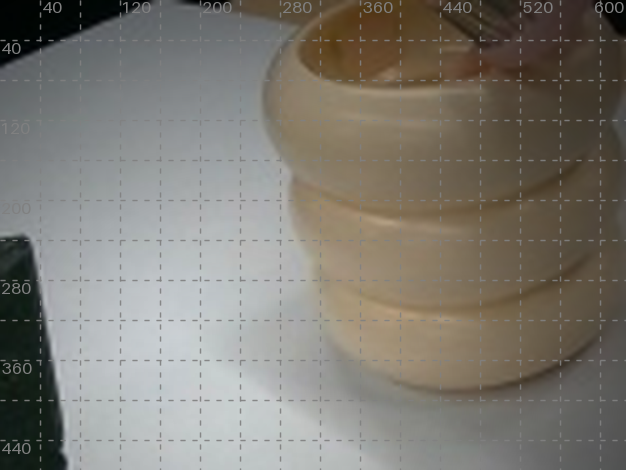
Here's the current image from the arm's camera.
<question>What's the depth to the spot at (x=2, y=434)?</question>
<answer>3.3 in</answer>
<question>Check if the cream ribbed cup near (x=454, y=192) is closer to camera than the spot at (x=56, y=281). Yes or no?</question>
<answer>yes</answer>
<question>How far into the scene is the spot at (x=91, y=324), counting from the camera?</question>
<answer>13.8 in</answer>
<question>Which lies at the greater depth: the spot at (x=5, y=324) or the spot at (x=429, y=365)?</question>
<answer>the spot at (x=429, y=365)</answer>
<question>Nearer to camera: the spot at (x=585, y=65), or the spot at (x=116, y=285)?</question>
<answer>the spot at (x=585, y=65)</answer>
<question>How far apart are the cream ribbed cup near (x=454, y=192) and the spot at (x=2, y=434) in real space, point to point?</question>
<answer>6.5 in</answer>
